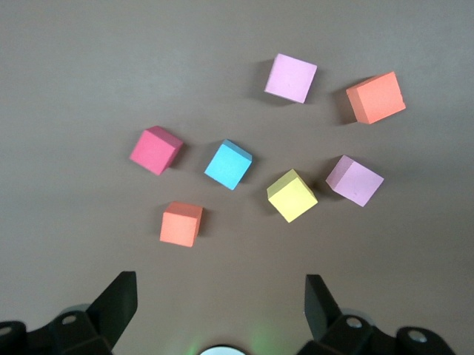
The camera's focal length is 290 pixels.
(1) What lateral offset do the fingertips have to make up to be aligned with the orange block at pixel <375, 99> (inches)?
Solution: Right by 8.8 in
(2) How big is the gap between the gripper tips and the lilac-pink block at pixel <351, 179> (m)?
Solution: ~0.384 m
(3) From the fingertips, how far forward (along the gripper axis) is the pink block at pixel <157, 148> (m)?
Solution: ~0.333 m
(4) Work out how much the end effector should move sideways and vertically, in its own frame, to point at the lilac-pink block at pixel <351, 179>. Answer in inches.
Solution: Right by 7.9 in / up by 1.4 in
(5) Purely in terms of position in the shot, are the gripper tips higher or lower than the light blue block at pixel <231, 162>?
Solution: Lower
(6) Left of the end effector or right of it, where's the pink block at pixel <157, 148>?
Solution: Left
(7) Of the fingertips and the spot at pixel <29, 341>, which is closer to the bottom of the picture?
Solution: The spot at pixel <29, 341>
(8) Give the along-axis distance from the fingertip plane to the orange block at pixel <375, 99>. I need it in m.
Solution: ~0.300 m
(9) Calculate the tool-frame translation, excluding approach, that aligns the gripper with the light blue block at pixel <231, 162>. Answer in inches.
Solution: Left by 0.1 in / up by 2.5 in
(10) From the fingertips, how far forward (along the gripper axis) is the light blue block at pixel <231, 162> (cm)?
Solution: ~33.2 cm
